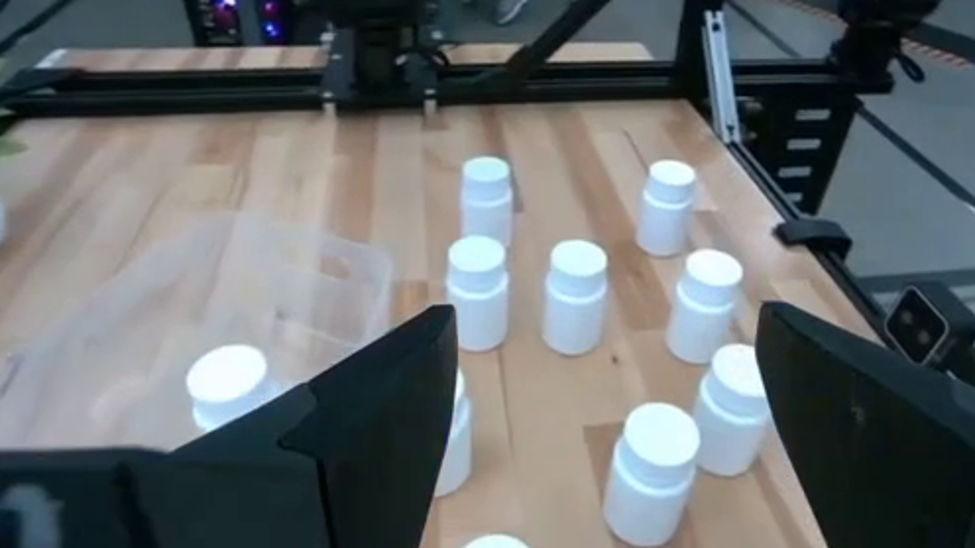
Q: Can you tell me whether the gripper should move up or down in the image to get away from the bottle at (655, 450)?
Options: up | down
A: up
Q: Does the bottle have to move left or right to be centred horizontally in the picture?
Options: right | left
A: left
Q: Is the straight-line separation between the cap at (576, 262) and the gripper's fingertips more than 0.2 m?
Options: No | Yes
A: Yes
